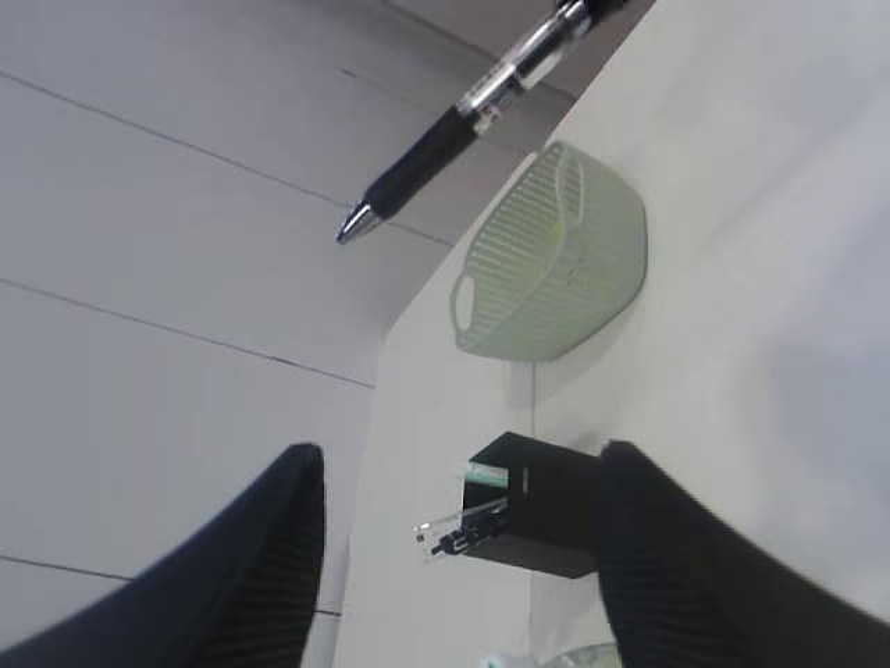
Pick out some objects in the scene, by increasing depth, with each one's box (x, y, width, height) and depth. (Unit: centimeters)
1. black box: [463, 433, 135, 146]; 47.9 cm
2. light green plastic basket: [451, 142, 196, 220]; 54.3 cm
3. green white bottle: [463, 462, 46, 26]; 54.8 cm

